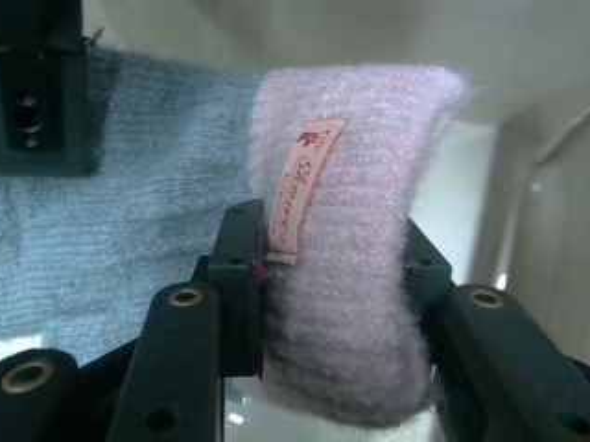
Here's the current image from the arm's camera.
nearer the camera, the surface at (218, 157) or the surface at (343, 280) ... The surface at (343, 280)
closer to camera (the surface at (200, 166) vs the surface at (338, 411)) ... The surface at (338, 411)
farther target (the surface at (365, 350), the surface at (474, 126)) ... The surface at (474, 126)
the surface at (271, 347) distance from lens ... 8.6 cm
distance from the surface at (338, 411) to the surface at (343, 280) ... 2.6 cm
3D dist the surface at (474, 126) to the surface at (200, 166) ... 11.1 cm
